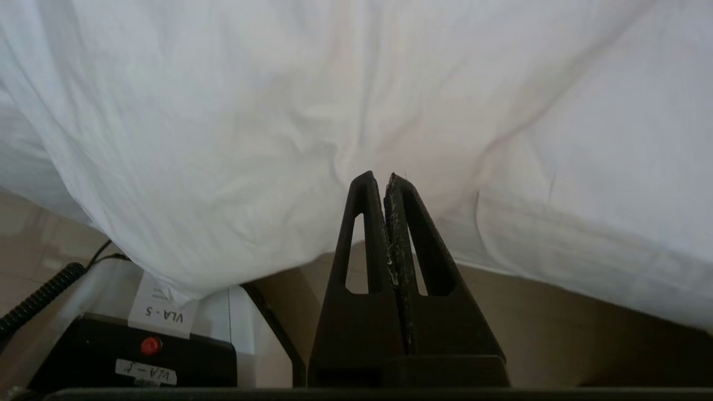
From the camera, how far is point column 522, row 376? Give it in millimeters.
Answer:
864 millimeters
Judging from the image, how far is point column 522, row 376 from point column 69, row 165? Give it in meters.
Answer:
0.974 meters
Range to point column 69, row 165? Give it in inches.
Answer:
15.4 inches
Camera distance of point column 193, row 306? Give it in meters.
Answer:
0.596 meters
